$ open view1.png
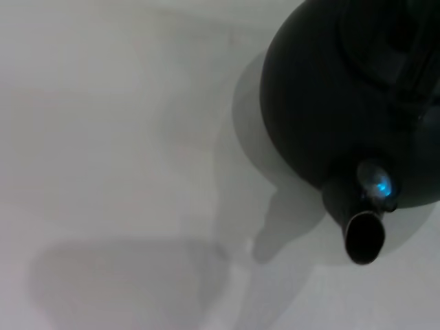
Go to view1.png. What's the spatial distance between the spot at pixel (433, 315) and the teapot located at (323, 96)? approx. 12.6 cm
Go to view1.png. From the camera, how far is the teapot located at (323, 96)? approx. 19.1 cm
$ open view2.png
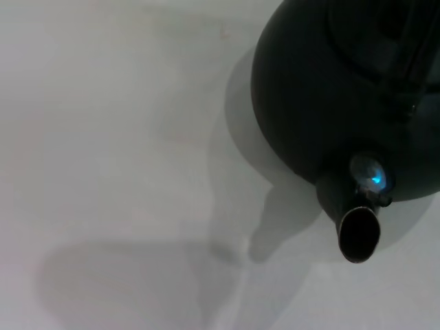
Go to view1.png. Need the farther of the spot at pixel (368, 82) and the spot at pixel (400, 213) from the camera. the spot at pixel (400, 213)
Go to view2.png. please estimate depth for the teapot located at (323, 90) approx. 18.3 cm
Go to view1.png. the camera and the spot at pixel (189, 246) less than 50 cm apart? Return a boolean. true
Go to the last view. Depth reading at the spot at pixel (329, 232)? approx. 22.6 cm
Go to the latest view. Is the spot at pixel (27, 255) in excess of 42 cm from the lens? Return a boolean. false
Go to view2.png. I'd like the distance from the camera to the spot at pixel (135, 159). approx. 24.8 cm
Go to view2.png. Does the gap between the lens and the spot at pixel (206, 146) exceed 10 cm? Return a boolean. true
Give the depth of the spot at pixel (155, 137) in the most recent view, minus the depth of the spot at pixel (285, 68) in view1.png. 4.9 cm
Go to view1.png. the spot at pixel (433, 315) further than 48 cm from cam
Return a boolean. false
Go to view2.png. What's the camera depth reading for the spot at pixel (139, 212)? approx. 23.4 cm
